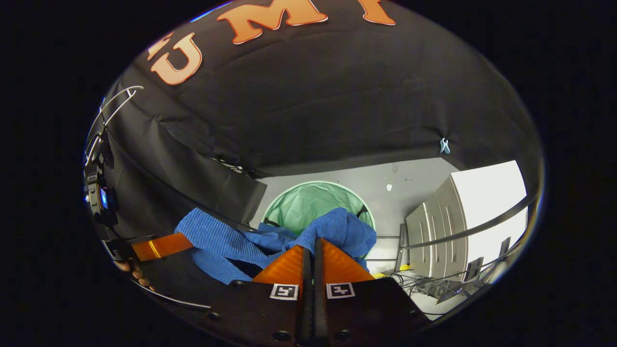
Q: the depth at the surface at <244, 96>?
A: 56.8 centimetres.
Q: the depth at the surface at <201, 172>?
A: 80.2 centimetres.
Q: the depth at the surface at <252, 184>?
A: 111.9 centimetres.
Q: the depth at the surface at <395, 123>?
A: 78.1 centimetres.
